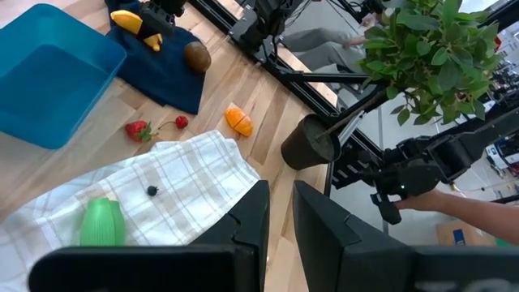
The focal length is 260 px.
To approach the dark berry, should a gripper at the image's centre head left or right in the picture? left
If this photo were turned upside down, which would then appear higher in it: the dark berry or the strawberry at x=138, y=129? the dark berry
In a Cartesian frame with y pointing up over the image, would subtracting the y of the dark berry from the y of the strawberry at x=138, y=129 give a negative or positive number? positive
Which side of centre, left or right, is the only one the strawberry at x=138, y=129 is absent from? right
